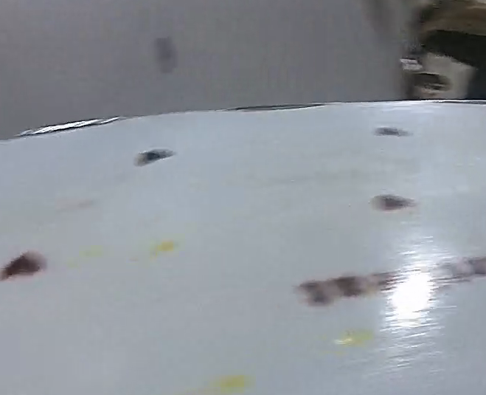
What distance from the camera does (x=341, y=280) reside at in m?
0.345

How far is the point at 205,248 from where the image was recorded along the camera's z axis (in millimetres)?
377

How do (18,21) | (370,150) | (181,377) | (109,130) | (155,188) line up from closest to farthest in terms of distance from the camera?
(181,377), (155,188), (370,150), (109,130), (18,21)

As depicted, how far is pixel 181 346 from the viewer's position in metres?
0.288

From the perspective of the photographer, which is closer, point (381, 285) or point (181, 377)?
point (181, 377)

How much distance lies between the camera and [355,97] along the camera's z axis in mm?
1300

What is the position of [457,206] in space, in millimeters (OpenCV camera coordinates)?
(179, 4, 438)

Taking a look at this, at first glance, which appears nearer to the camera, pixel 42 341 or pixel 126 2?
pixel 42 341

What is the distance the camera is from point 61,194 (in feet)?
1.497

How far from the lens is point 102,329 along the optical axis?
0.984ft

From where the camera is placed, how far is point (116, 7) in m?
1.095

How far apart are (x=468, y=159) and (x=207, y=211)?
0.280 metres

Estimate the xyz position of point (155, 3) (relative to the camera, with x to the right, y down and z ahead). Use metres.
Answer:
(-0.180, -0.415, 1.113)

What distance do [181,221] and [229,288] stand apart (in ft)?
0.306

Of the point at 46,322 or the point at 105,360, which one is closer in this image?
the point at 105,360

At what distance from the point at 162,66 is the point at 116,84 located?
10.5 centimetres

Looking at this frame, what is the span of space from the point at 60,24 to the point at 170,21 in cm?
23.2

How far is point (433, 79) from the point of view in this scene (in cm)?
126.0

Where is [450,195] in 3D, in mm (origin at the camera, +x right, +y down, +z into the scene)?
(180, -5, 456)

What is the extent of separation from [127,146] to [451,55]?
3.126 ft

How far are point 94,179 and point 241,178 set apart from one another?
13.0 cm

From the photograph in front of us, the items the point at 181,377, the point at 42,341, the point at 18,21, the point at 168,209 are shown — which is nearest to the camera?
the point at 181,377

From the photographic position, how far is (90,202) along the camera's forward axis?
442mm
